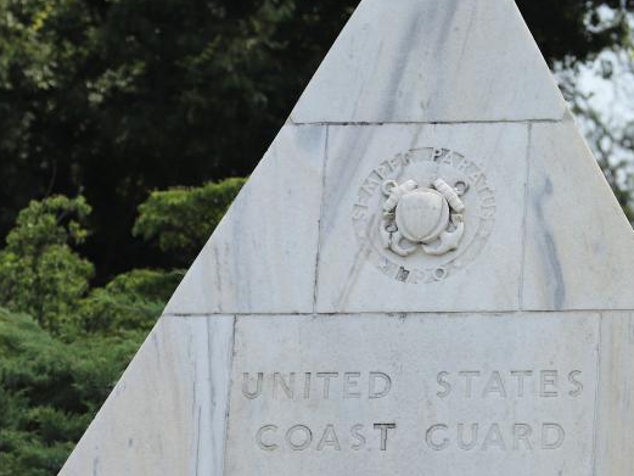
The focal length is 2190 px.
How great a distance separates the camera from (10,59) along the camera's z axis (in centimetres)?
1900

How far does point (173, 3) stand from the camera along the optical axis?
62.5 ft

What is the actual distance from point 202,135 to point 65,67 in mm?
1599

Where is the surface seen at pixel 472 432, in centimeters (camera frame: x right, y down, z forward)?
(60, 75, 839)

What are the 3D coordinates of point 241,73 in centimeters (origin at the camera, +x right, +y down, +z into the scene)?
(-63, -137, 1845)

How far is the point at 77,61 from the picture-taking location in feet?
64.9

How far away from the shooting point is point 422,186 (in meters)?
8.81

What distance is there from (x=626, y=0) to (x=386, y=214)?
40.4ft

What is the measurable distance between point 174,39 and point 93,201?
1932 mm

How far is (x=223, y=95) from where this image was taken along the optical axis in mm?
18584

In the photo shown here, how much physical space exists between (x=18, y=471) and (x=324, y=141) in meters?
3.90

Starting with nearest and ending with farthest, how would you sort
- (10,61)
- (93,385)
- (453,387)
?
(453,387) → (93,385) → (10,61)

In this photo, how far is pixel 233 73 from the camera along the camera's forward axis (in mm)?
18402

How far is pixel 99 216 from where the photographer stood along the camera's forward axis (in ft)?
66.0

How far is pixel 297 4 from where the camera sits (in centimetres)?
1983

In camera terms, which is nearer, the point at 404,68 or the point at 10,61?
the point at 404,68

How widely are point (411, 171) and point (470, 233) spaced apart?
0.37m

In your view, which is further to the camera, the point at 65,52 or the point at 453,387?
the point at 65,52

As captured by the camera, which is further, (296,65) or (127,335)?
(296,65)

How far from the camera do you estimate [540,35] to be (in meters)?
20.0

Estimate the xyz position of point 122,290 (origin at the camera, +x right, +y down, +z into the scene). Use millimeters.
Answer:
(-1444, 389, 16287)

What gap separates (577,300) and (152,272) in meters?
8.32

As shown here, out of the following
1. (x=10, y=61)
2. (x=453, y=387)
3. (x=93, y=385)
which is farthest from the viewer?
(x=10, y=61)
